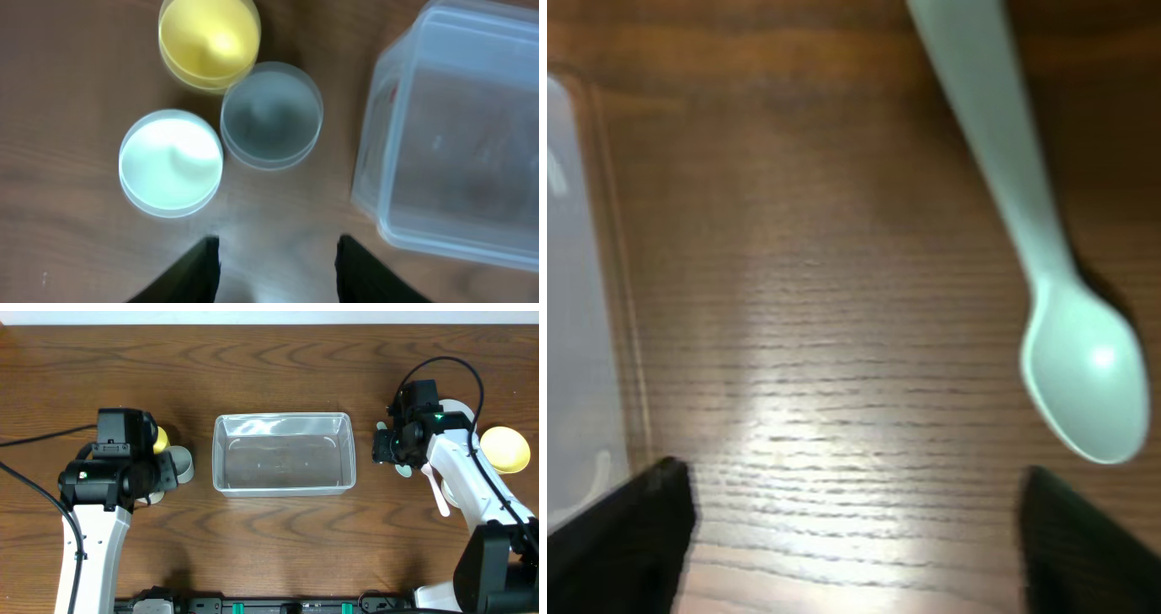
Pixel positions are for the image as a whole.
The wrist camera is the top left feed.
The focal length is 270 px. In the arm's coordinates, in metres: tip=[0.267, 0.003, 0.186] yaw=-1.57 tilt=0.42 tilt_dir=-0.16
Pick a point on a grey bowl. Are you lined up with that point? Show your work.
Grey bowl: at (271, 115)
Going straight down, the gripper lands at: (257, 176)
Gap right in the image ~ 0.014 m
Gap up in the image ~ 0.065 m
Image right, in the arm's axes = (cos(yaw), sin(yaw)) = (cos(-1.57), sin(-1.57)) = (0.001, -1.000)
Image up, in the arm's axes = (-sin(yaw), cos(yaw)) = (1.000, 0.001)
Move = gap right * image right + gap up * image up = 0.014 * (0.001, -1.000) + 0.065 * (1.000, 0.001) = (0.065, -0.014) m
Goal = tip + move = (0.267, 0.003) + (0.065, -0.014) = (0.332, -0.011) m
Distance to move = sqrt(0.065**2 + (-0.014)**2) = 0.066 m
Lined up (within 0.02 m)? 0.066 >= 0.02, so no
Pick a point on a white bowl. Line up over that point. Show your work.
White bowl: at (171, 162)
Going straight down, the gripper lands at: (257, 176)
Gap right in the image ~ -0.086 m
Gap up in the image ~ 0.015 m
Image right, in the arm's axes = (cos(yaw), sin(yaw)) = (cos(-1.57), sin(-1.57)) = (0.001, -1.000)
Image up, in the arm's axes = (-sin(yaw), cos(yaw)) = (1.000, 0.001)
Move = gap right * image right + gap up * image up = -0.086 * (0.001, -1.000) + 0.015 * (1.000, 0.001) = (0.015, 0.086) m
Goal = tip + move = (0.267, 0.003) + (0.015, 0.086) = (0.282, 0.089) m
Distance to move = sqrt(0.015**2 + 0.086**2) = 0.087 m
Already lined up (within 0.02 m)? 0.087 >= 0.02, so no
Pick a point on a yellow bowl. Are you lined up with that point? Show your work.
Yellow bowl: at (209, 42)
Going straight down, the gripper lands at: (257, 176)
Gap right in the image ~ -0.046 m
Gap up in the image ~ 0.128 m
Image right, in the arm's axes = (cos(yaw), sin(yaw)) = (cos(-1.57), sin(-1.57)) = (0.001, -1.000)
Image up, in the arm's axes = (-sin(yaw), cos(yaw)) = (1.000, 0.001)
Move = gap right * image right + gap up * image up = -0.046 * (0.001, -1.000) + 0.128 * (1.000, 0.001) = (0.128, 0.046) m
Goal = tip + move = (0.267, 0.003) + (0.128, 0.046) = (0.395, 0.049) m
Distance to move = sqrt(0.128**2 + 0.046**2) = 0.136 m
Lined up (within 0.02 m)? 0.136 >= 0.02, so no
